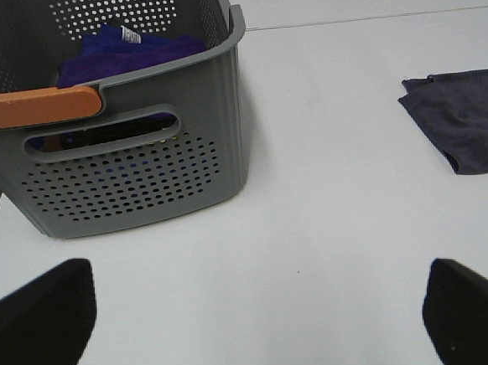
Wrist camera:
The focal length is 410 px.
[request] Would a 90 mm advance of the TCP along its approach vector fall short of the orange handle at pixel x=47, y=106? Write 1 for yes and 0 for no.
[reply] 1
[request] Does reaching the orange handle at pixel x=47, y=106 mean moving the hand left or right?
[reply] The orange handle at pixel x=47, y=106? left.
